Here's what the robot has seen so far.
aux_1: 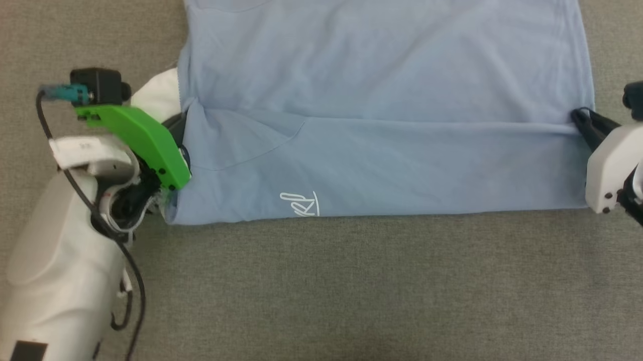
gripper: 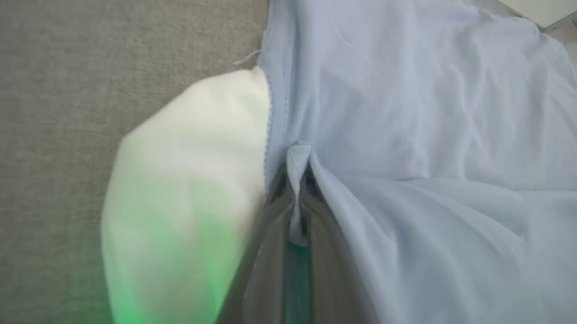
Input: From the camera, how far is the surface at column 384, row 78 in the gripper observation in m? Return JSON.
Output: {"estimate_m": 0.133}
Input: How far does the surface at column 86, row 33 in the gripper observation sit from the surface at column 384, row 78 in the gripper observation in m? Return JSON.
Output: {"estimate_m": 0.144}
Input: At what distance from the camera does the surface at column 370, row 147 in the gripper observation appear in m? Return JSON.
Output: {"estimate_m": 0.121}
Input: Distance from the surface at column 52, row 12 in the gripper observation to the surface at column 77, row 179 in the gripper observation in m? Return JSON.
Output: {"estimate_m": 0.062}
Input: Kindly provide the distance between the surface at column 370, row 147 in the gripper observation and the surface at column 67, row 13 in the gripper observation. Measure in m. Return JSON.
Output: {"estimate_m": 0.142}
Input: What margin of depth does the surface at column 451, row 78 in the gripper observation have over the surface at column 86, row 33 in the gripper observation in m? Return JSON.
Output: {"estimate_m": 0.084}
